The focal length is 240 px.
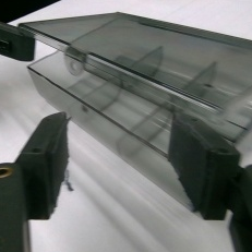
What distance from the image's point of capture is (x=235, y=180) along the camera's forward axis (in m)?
0.077

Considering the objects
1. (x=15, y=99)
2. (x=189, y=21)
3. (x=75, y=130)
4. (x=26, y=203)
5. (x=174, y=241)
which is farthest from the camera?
(x=189, y=21)

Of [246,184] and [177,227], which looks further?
[177,227]

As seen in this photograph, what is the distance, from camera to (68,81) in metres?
0.250

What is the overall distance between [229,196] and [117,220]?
0.283 ft

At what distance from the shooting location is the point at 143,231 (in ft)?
0.463

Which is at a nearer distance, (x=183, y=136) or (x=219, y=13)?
(x=183, y=136)

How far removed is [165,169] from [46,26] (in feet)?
0.517

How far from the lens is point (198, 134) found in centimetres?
8.6

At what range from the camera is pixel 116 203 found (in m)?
0.155

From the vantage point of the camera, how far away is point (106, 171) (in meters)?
0.173

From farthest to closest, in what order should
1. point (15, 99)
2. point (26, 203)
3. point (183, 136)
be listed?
point (15, 99) → point (183, 136) → point (26, 203)

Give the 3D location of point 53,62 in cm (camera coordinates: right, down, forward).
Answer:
(-7.1, -6.2, 22.7)

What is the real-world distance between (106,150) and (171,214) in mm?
69

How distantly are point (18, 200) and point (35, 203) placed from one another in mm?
18

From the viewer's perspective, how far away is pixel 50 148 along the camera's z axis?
75 mm

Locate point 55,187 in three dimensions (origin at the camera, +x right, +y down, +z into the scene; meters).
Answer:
(-0.024, 0.021, 0.079)

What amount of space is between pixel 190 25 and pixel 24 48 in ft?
0.771

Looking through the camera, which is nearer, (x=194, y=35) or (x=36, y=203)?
(x=36, y=203)

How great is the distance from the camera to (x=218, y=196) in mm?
80

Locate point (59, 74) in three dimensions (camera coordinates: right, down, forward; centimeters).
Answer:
(-6.9, -5.3, 23.9)

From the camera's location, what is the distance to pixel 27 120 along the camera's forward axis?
22.5 cm
